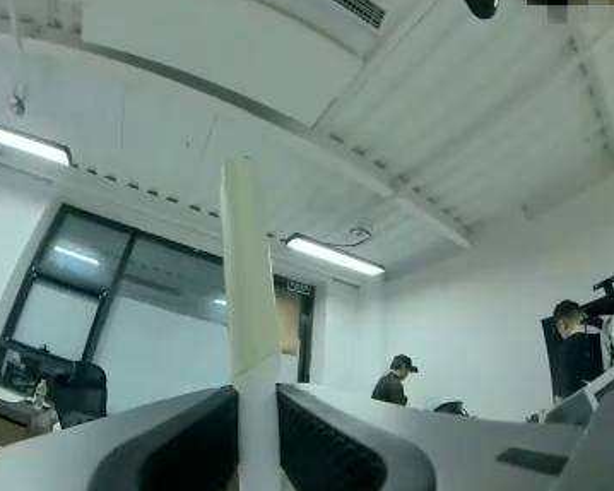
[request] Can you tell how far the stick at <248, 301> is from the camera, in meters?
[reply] It's about 0.11 meters away.
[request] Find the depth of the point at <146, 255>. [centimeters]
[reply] Depth: 271 centimeters.
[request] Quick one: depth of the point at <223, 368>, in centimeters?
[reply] Looks like 276 centimeters.
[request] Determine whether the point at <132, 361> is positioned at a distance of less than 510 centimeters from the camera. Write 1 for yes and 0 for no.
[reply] 1
